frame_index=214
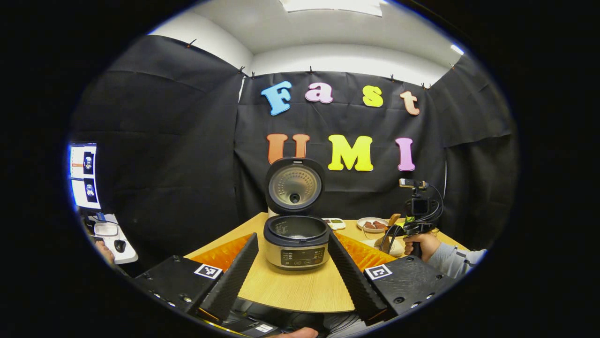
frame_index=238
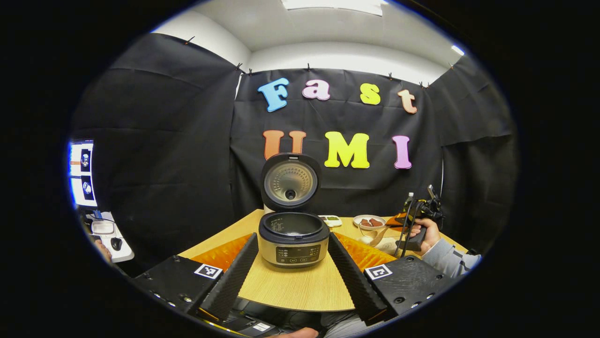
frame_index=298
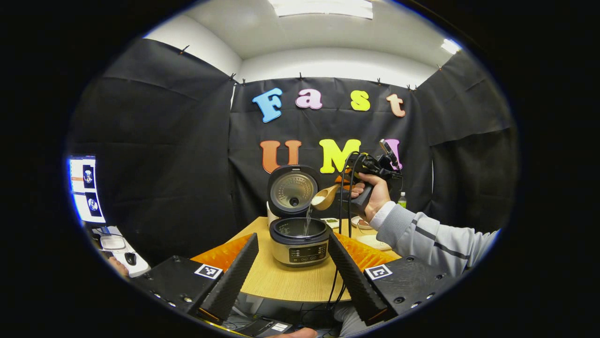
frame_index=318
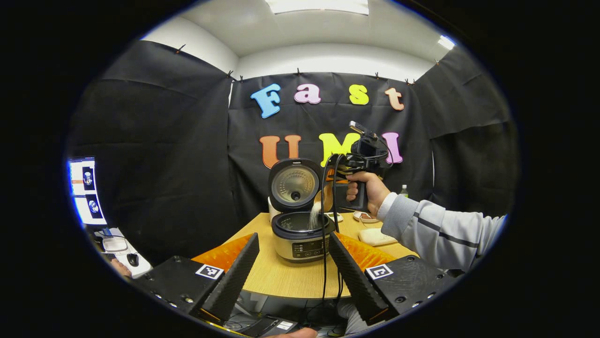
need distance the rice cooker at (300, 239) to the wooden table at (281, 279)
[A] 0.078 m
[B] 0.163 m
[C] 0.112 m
B
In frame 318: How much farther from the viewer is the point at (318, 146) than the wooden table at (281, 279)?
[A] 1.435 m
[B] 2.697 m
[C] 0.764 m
C
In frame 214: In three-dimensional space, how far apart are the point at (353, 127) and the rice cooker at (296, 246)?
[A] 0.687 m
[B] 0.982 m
B
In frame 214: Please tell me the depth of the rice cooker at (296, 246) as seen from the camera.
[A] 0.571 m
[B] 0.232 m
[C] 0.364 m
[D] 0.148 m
C
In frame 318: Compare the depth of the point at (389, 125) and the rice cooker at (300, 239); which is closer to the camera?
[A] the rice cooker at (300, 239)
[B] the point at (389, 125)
A
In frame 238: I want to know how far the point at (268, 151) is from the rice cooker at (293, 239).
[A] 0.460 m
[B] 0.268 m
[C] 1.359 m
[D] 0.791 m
D
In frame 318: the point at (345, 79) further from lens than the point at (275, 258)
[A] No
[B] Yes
B
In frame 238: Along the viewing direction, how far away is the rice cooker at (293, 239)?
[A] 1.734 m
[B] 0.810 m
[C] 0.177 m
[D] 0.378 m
D
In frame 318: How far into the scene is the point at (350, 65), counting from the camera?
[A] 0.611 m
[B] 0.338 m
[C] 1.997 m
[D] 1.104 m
D
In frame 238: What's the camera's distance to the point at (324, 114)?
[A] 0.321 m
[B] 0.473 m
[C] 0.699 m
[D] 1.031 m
D
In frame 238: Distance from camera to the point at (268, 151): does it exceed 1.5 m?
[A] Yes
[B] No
B
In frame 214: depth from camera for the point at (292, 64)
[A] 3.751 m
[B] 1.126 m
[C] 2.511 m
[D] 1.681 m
B
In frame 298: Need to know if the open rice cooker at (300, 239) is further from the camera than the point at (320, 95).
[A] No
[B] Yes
A
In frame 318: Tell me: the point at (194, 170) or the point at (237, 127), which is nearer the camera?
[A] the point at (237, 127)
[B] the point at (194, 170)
B
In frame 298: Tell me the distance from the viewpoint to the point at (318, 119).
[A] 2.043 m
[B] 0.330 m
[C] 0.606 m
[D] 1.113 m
D
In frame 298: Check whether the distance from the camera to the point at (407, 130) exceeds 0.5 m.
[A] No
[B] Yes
B
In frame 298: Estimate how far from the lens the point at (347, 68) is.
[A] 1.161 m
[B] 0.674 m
A
